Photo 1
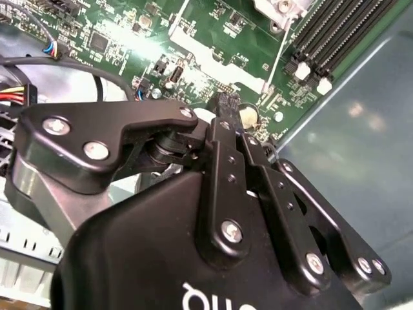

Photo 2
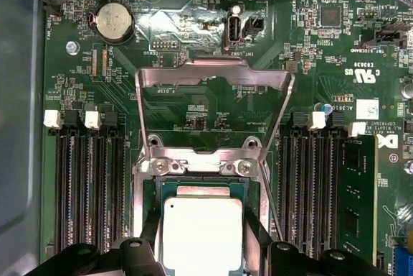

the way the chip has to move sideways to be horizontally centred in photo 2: left.
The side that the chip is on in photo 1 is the left.
